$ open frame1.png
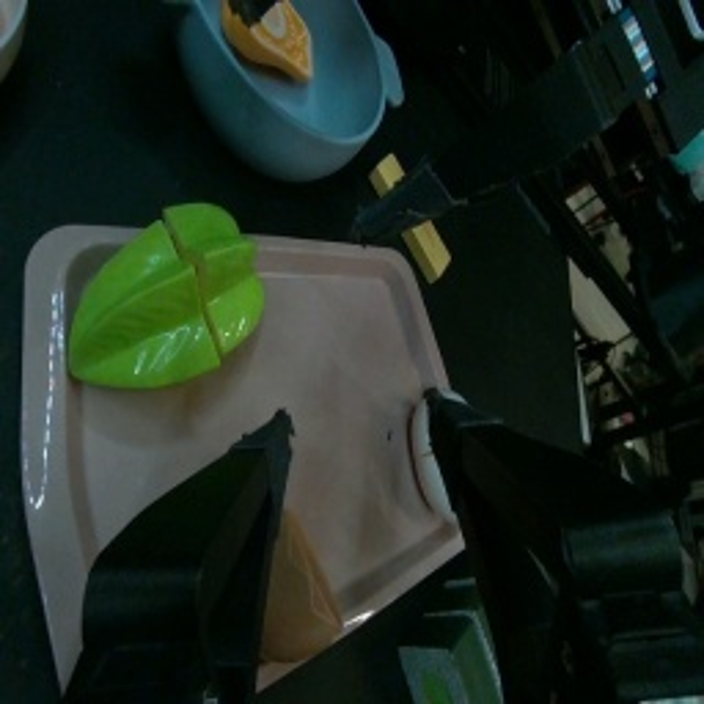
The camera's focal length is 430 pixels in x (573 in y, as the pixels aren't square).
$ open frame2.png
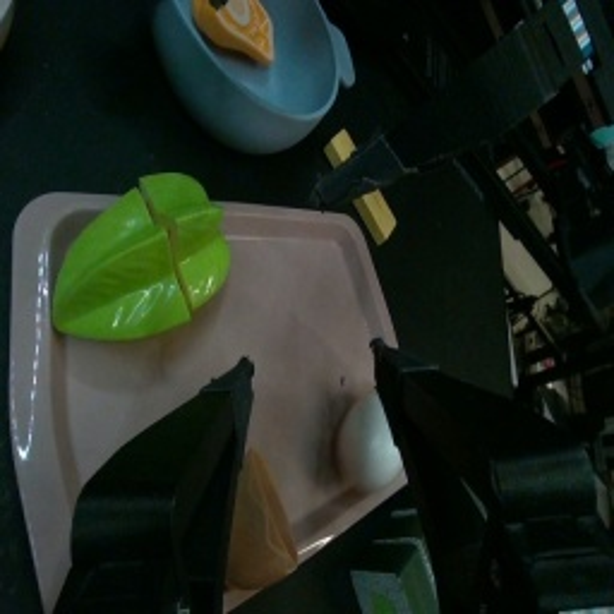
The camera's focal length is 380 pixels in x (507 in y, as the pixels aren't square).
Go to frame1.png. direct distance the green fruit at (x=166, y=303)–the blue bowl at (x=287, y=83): 19.0 cm.
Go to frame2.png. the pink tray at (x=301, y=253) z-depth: 27.9 cm.
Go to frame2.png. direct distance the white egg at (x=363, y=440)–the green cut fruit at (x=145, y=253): 14.7 cm.
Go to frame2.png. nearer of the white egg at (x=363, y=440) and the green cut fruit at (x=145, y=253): The green cut fruit.
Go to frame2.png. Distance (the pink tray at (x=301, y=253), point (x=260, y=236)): 3.5 cm.
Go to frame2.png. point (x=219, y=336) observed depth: 21.8 cm.
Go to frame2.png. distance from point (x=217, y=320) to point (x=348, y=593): 14.6 cm.
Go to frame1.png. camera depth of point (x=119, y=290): 16.7 cm.
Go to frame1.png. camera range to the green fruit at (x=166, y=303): 16.9 cm.
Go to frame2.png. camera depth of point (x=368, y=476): 22.9 cm.
